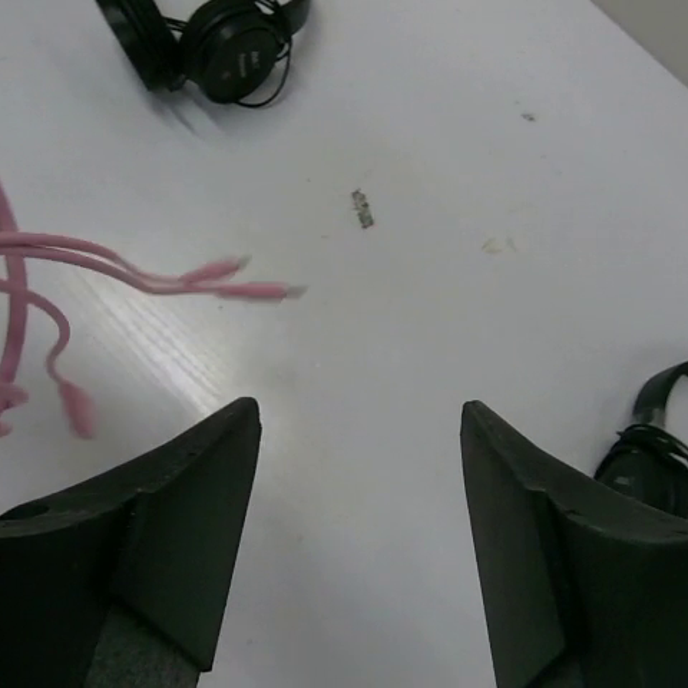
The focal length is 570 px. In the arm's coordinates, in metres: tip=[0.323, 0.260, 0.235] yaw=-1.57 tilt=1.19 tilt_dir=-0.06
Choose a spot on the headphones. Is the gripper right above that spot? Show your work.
Headphones: pixel (231, 43)
Where the gripper would land: (321, 477)
Error right in the picture ~ -0.071 m
Error up in the picture ~ 0.267 m
Picture right, in the arm's axes = (cos(yaw), sin(yaw)) = (cos(-1.57), sin(-1.57)) = (0.001, -1.000)
Picture up, in the arm's axes = (-sin(yaw), cos(yaw)) = (1.000, 0.001)
Move = error right * picture right + error up * picture up = -0.071 * (0.001, -1.000) + 0.267 * (1.000, 0.001) = (0.267, 0.071) m
New position = tip + move = (0.323, 0.260) + (0.267, 0.071) = (0.590, 0.331) m
Distance to move = sqrt(0.267**2 + 0.071**2) = 0.276 m
Lined up (within 0.02 m)? 0.276 >= 0.02, so no
